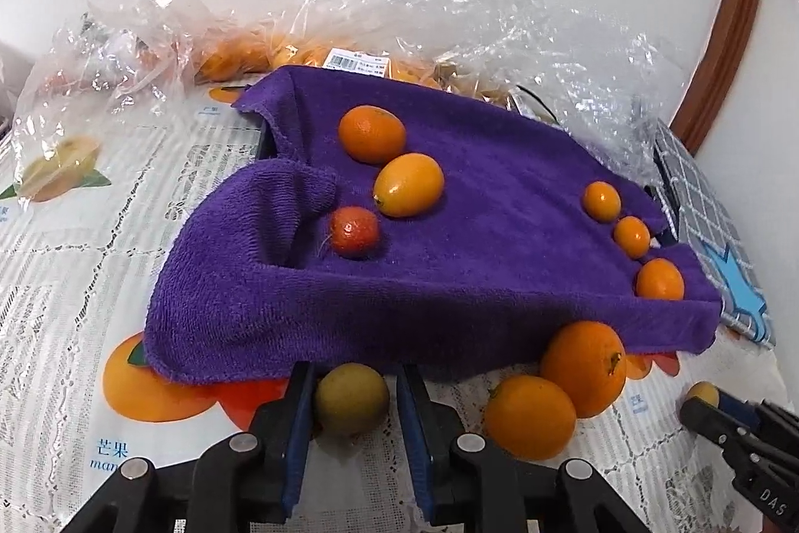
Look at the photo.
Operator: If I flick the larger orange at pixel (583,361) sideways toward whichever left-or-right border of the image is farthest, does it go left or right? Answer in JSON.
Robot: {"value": "left"}
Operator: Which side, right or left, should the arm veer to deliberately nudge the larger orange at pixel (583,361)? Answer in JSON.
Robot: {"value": "right"}
